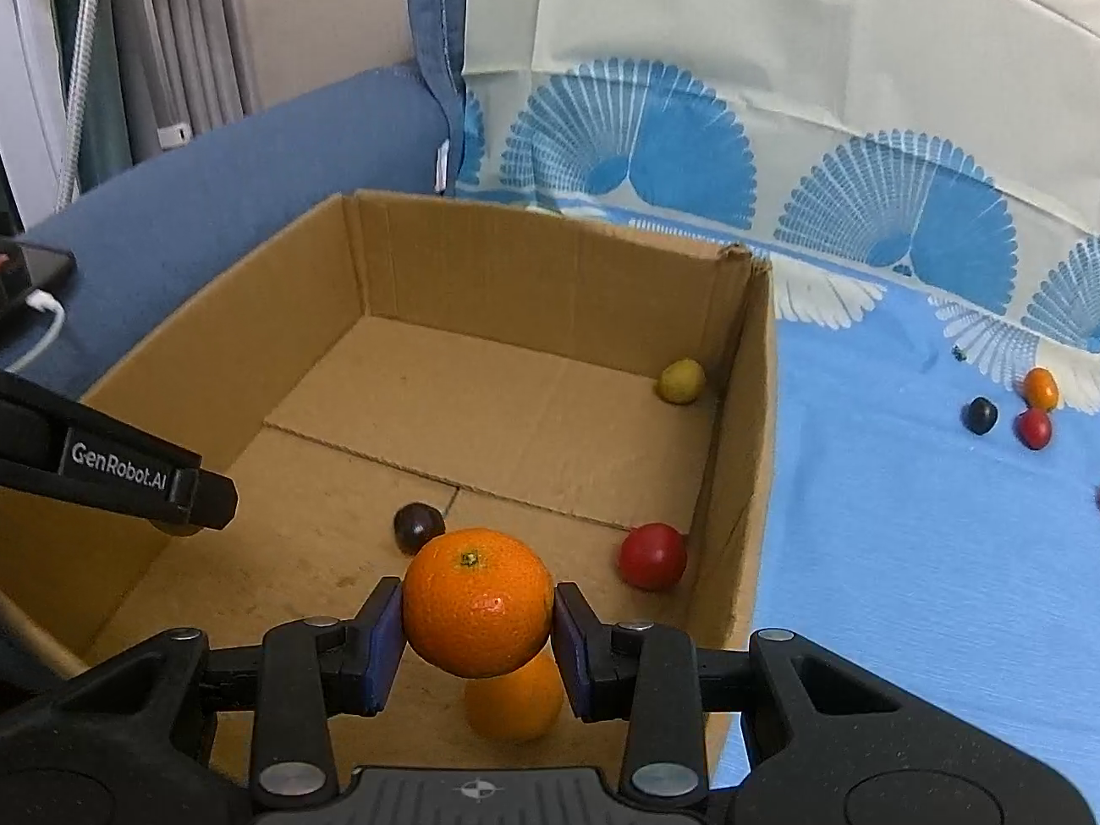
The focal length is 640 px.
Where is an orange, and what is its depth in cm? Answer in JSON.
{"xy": [475, 590], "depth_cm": 12.4}
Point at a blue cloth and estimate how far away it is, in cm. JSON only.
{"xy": [178, 219], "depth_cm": 36.0}
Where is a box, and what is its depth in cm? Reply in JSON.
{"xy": [470, 360], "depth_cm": 42.2}
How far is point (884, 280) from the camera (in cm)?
50.2
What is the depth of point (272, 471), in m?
0.354
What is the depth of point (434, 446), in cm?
36.7
